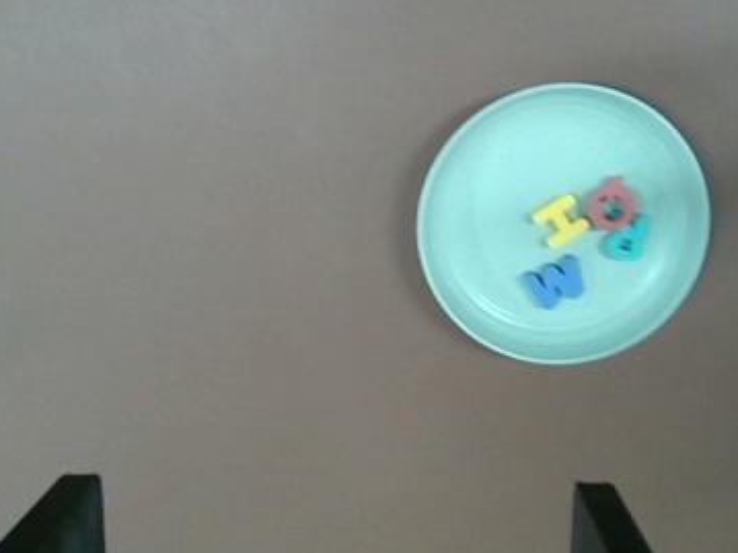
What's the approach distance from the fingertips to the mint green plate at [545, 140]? About 0.402 m.
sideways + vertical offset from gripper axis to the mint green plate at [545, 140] 0.118 m right, 0.083 m up.
